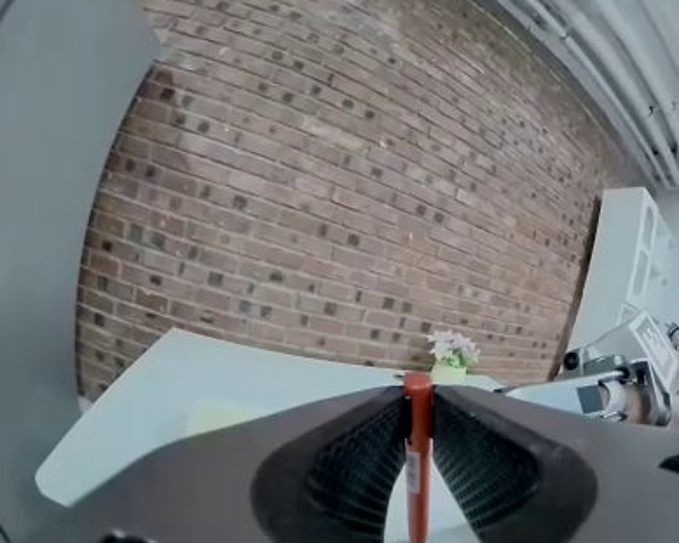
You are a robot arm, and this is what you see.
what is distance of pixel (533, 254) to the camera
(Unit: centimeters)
~100.3 cm
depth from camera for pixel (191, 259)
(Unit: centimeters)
~78.0 cm
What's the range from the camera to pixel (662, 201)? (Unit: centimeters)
~119.0 cm
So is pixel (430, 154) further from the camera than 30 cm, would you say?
Yes
